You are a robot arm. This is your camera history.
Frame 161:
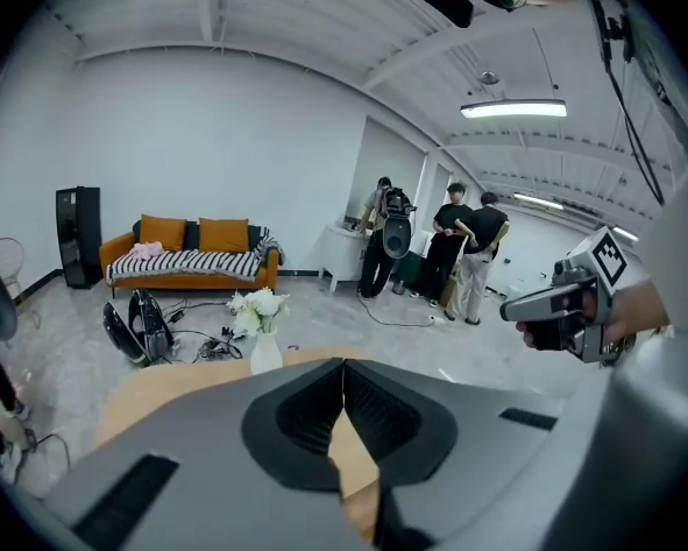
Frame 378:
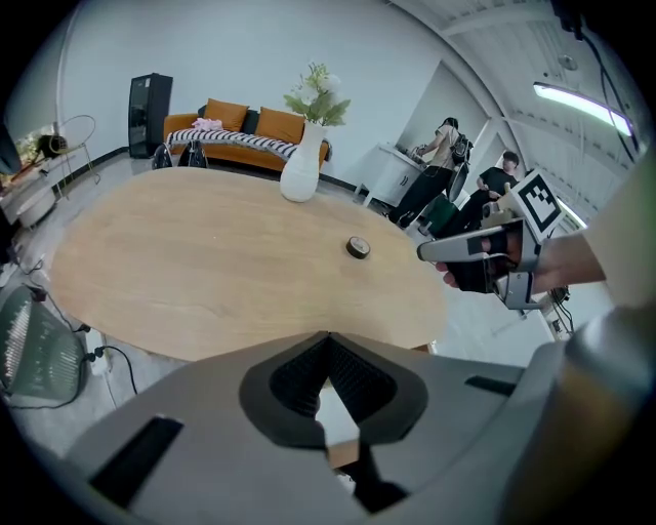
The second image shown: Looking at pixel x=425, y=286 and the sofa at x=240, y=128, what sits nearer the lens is pixel x=425, y=286.
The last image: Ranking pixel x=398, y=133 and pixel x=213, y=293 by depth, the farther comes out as pixel x=398, y=133.
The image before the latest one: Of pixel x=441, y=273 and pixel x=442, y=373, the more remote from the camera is pixel x=441, y=273.
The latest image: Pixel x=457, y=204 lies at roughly 2.73m from the camera.
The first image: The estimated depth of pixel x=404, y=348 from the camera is 1.45m.
